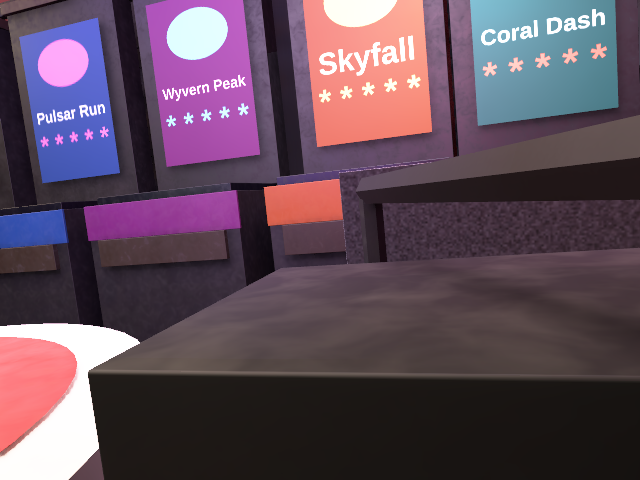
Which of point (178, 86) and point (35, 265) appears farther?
point (178, 86)

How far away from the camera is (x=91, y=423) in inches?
14.21

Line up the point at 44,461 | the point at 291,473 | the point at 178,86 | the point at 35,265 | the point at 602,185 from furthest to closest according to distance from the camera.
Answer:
the point at 178,86 > the point at 35,265 > the point at 44,461 > the point at 291,473 > the point at 602,185

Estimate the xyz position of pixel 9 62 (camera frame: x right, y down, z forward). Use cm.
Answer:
(-166.7, -95.3, 232.7)

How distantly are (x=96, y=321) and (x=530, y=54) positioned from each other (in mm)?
1981

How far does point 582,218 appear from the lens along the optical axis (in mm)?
879

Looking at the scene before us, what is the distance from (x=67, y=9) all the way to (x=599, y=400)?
2.601 meters

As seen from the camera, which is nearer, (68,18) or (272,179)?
(272,179)

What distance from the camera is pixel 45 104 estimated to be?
7.056ft

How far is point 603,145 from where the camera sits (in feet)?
0.466

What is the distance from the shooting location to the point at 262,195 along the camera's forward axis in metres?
1.694

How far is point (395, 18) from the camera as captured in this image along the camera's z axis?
1.687 meters

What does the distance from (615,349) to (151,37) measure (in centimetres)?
221.7

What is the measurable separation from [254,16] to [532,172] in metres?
1.946

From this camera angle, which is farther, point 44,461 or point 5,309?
point 5,309

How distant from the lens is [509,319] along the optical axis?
0.689ft

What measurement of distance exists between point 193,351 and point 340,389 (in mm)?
81

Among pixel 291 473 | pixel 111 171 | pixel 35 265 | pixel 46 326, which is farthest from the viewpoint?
pixel 111 171

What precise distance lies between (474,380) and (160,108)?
6.905 feet

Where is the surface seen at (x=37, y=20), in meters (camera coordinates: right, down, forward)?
(-1.385, -1.076, 2.126)

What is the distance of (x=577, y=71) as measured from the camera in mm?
1552

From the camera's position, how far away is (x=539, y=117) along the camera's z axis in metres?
1.601

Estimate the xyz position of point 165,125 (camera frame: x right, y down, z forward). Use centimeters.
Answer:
(-71.1, -52.7, 199.6)
